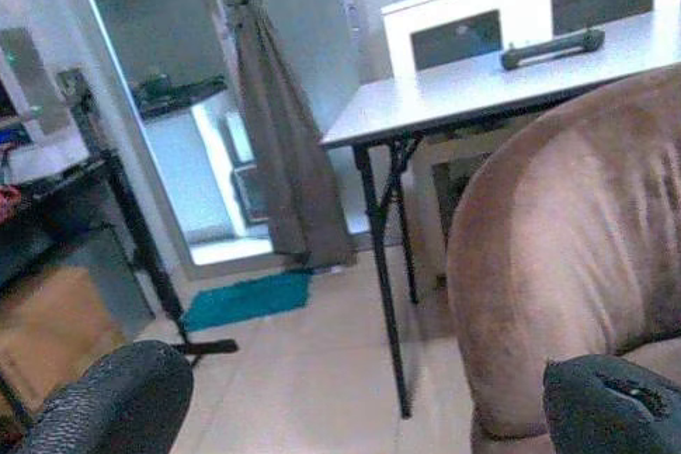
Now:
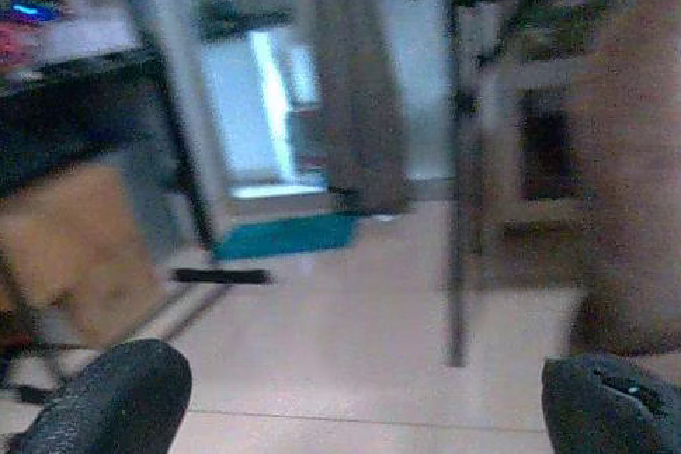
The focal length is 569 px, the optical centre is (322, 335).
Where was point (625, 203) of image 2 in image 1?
[485, 347]
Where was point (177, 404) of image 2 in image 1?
on the gripper
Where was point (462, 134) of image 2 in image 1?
[381, 240]
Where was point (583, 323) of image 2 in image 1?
[474, 421]
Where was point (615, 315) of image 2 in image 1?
[493, 419]
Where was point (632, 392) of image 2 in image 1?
on the gripper
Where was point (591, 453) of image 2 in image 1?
on the gripper
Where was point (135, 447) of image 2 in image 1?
on the gripper
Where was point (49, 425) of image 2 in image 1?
on the gripper
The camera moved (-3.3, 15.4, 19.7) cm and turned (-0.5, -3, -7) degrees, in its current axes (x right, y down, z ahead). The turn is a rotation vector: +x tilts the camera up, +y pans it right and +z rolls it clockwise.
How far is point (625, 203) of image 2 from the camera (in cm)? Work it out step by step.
Same point in image 1: (485, 347)
Lens distortion: small
Without the rotation = (485, 347) rotated by (0.5, 3, 7) degrees = (515, 364)
Disparity in y = 364 - 203 = 161 px
Pixels from centre = 364 - 335 = 29 px
Depth = (focal length × move down - pixels from centre × move ahead) / disparity = (569 × 15.4 - 29 × 19.7) / 161 = (8762.6 - 571.3) / 161 = 8191.3 / 161 = 50.9 cm
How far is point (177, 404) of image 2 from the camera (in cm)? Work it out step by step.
Same point in image 1: it moves with the camera, so can't triangulate
Depth by eye ≈ 9.5 cm
